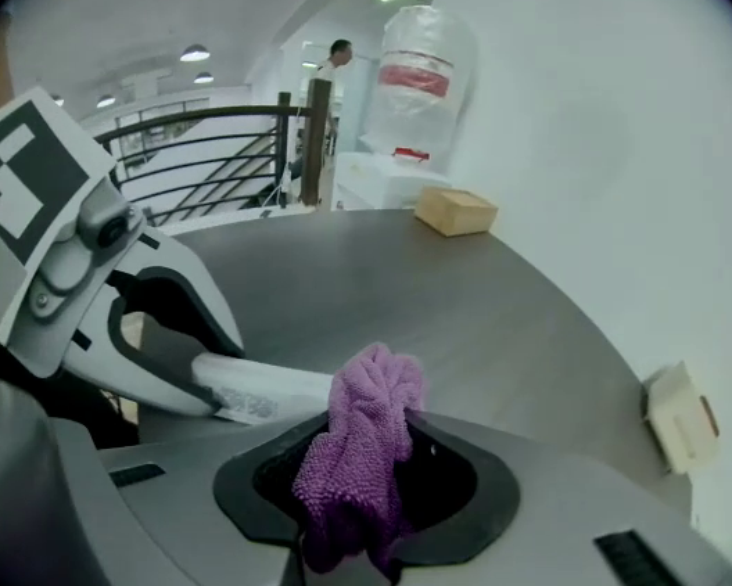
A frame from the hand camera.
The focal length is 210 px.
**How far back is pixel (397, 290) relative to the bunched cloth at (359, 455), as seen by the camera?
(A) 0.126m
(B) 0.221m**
B

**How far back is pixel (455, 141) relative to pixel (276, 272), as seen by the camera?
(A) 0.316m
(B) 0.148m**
A

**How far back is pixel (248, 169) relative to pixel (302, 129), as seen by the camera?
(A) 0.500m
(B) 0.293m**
A

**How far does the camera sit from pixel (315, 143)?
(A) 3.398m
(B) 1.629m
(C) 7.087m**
B

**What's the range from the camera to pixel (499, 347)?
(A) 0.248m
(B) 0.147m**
A

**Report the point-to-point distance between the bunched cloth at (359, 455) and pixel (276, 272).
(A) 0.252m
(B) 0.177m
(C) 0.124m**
A

